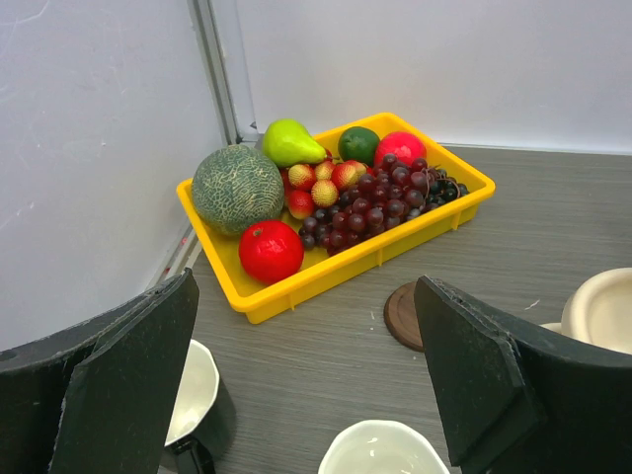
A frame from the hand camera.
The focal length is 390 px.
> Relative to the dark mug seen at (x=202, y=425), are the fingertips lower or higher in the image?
In the image, the fingertips appear higher than the dark mug seen at (x=202, y=425).
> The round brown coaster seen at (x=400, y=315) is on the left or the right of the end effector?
Looks like right.
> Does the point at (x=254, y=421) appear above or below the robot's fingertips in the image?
In the image, the point at (x=254, y=421) is below the robot's fingertips.
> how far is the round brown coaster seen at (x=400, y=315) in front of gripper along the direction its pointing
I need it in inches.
About 5.0 in.
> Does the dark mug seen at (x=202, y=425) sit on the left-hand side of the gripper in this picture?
yes
